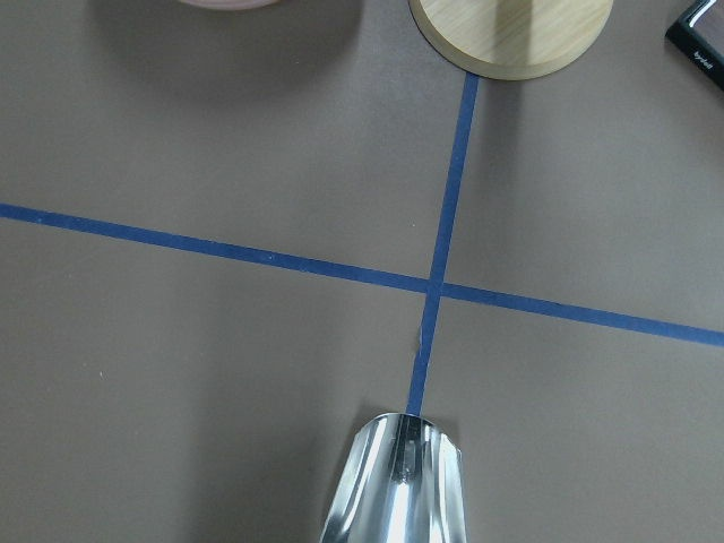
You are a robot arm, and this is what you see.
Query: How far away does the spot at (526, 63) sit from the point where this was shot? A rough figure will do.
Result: Approx. 0.37 meters
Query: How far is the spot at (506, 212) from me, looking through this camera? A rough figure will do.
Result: Approx. 0.37 meters
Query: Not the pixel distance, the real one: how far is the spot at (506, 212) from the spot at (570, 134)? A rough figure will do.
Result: Approx. 0.07 meters
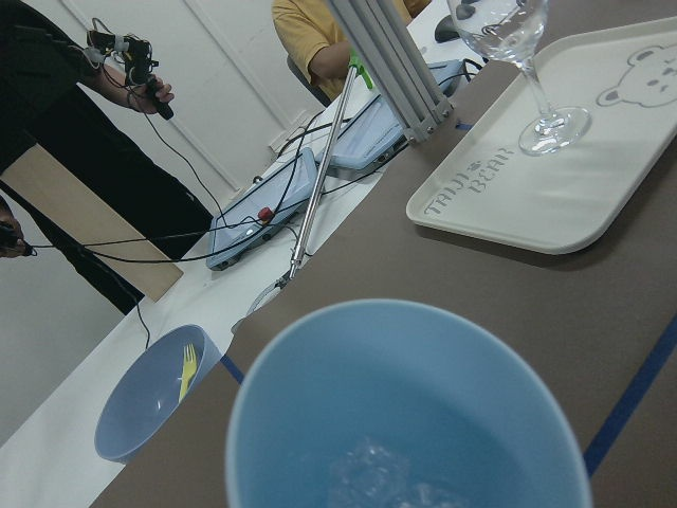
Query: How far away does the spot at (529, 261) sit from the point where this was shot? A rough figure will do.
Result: Approx. 0.40 meters
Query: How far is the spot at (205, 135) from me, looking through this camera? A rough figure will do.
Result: Approx. 2.35 meters
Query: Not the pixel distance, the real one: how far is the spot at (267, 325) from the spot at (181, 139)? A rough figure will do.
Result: Approx. 1.96 meters
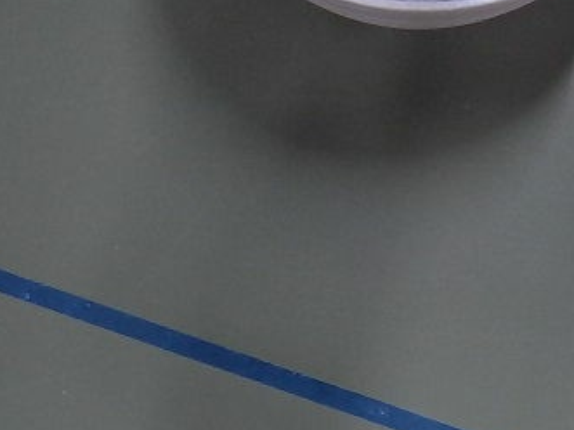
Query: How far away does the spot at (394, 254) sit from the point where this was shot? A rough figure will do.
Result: Approx. 0.36 meters
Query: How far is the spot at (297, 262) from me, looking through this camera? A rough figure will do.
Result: Approx. 0.37 meters
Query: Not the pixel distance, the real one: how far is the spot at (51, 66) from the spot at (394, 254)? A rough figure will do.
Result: Approx. 0.18 meters
